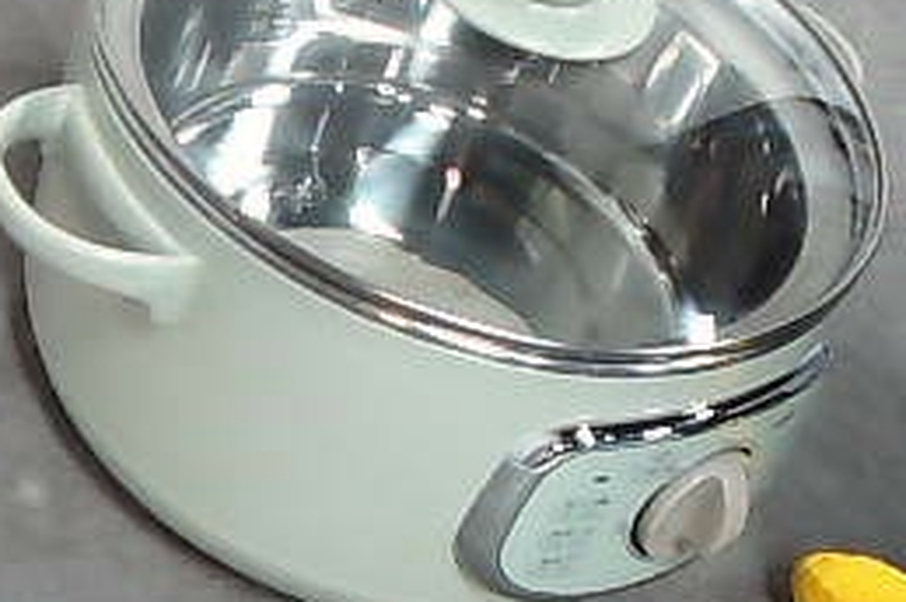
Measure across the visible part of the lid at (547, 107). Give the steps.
True size ≈ 23.5 cm
Edge pixels: (93, 9), (880, 180)
Apparent size = √((880 - 93)² + (180 - 9)²) = 805 px
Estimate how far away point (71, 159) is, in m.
0.42
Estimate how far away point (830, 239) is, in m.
0.46
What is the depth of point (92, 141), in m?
0.42
